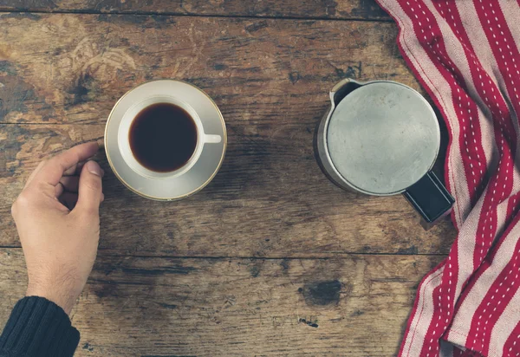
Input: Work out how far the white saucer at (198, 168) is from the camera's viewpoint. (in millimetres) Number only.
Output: 779
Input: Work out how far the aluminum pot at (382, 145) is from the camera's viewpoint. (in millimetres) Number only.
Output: 741
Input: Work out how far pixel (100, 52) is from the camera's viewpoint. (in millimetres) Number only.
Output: 832
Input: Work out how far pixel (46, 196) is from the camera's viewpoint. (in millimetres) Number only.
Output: 786
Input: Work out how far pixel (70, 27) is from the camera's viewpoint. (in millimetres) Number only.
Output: 831
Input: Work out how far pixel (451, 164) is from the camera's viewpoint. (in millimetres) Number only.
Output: 837
